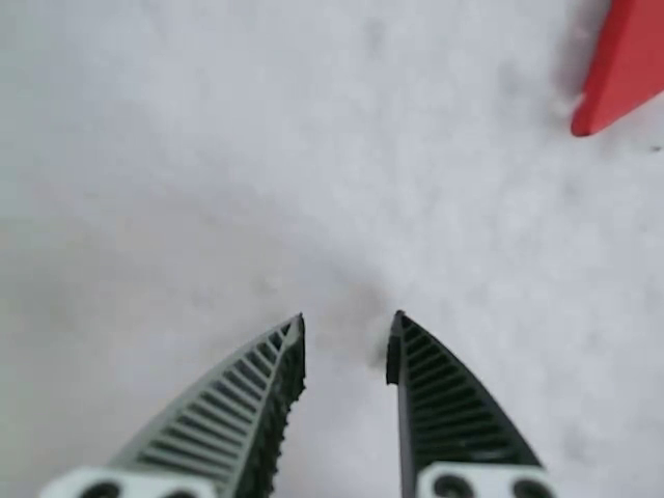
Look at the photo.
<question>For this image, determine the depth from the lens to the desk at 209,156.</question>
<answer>0.112 meters</answer>
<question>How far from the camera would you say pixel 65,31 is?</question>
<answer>0.105 meters</answer>
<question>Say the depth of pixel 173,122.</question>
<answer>0.110 meters</answer>
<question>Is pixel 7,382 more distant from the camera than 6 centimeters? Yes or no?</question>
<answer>yes</answer>
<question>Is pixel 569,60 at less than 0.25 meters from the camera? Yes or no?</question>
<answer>yes</answer>
